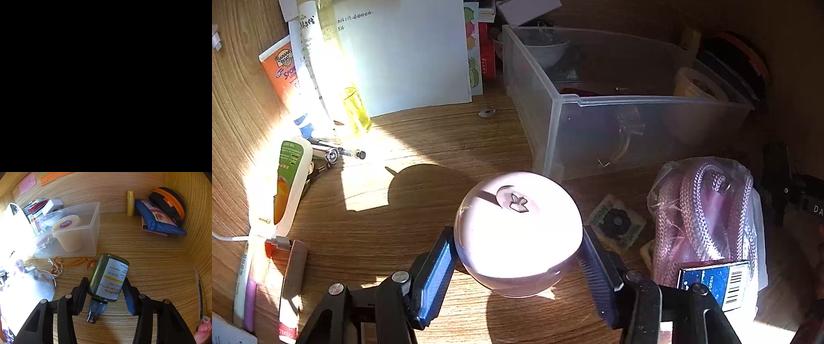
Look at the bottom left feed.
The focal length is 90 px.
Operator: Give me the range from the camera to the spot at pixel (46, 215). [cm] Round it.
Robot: 23 cm
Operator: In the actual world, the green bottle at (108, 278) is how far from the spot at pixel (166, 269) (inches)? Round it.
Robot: 5 in
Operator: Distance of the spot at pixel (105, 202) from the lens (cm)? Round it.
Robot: 30 cm
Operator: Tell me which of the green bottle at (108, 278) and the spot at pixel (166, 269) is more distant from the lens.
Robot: the spot at pixel (166, 269)
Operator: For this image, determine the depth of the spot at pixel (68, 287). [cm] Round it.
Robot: 14 cm
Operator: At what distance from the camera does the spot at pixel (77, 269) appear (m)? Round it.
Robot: 0.16 m
